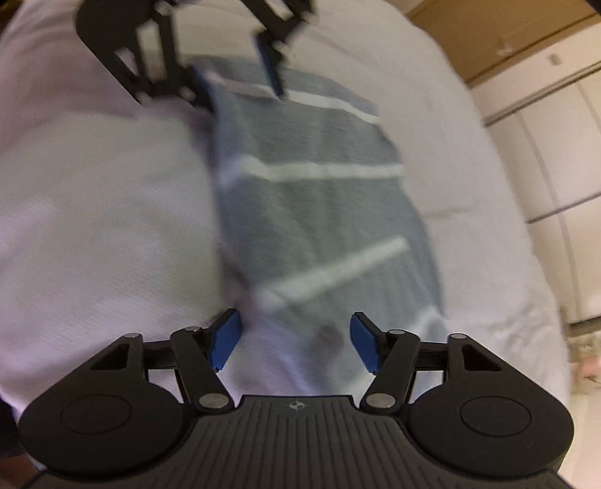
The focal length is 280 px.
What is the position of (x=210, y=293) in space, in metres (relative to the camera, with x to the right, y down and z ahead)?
(-0.053, 0.021, 0.155)

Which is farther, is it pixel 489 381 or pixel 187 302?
pixel 187 302

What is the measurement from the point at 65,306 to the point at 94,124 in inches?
4.47

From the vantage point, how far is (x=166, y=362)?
0.080m

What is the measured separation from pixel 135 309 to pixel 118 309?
1.0 centimetres

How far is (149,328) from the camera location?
0.426ft

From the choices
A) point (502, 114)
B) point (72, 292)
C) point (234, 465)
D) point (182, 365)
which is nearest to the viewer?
point (234, 465)

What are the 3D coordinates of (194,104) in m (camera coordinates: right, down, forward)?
(-0.077, -0.111, 0.170)

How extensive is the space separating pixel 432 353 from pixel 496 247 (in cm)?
59.8

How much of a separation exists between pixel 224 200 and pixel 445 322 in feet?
0.995

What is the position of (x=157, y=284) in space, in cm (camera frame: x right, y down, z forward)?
(-7.8, 1.5, 13.8)

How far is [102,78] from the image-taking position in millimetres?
131

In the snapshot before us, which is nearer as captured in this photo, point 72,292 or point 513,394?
point 513,394

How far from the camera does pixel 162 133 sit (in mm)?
151

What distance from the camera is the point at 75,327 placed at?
4.61 inches

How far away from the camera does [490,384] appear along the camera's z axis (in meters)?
0.054

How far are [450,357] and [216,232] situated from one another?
0.141 m

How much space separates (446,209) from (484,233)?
0.179m

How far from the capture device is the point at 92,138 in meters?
0.124

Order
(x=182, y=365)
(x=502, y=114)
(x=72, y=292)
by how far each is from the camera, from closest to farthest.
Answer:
(x=182, y=365) < (x=72, y=292) < (x=502, y=114)

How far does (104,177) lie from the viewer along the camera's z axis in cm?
12.7

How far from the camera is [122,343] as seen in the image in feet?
0.250
